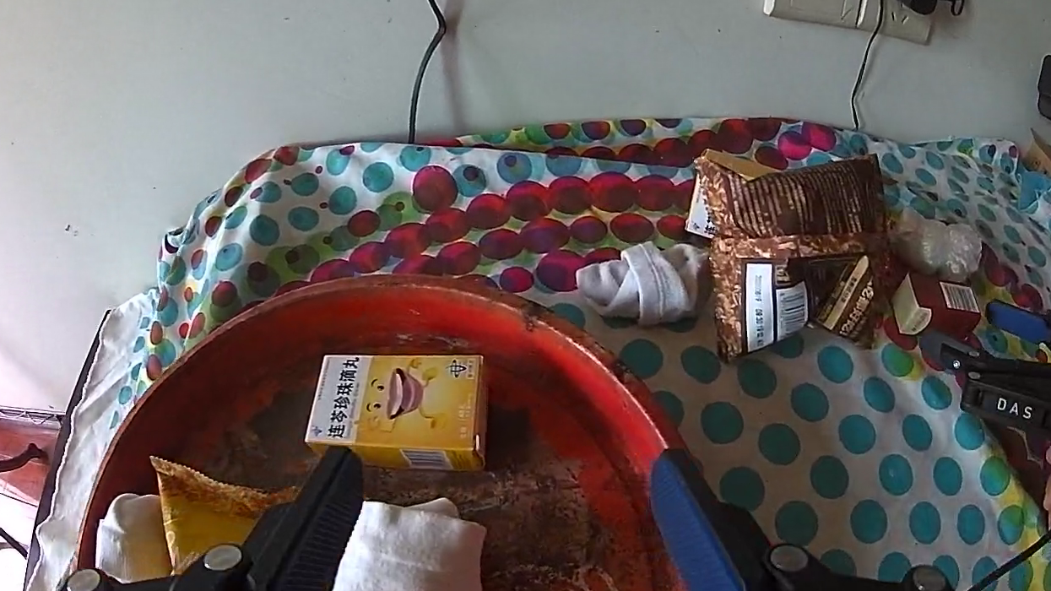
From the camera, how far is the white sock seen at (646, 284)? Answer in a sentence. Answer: Relative to the camera, the white sock seen at (646, 284) sits at a depth of 26.9 centimeters.
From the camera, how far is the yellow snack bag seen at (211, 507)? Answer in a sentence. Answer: Relative to the camera, the yellow snack bag seen at (211, 507) sits at a depth of 21.3 centimeters.
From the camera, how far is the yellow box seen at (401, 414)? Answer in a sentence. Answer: Relative to the camera, the yellow box seen at (401, 414) sits at a depth of 24.1 centimeters.
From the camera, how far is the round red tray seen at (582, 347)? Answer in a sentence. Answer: Relative to the camera, the round red tray seen at (582, 347) sits at a depth of 24.4 centimeters.
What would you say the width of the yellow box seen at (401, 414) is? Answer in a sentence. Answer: Edge to edge, the yellow box seen at (401, 414) spans 5.5 centimeters.
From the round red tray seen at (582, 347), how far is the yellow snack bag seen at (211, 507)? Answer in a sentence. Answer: Measured point to point, the round red tray seen at (582, 347) and the yellow snack bag seen at (211, 507) are 20.1 centimeters apart.
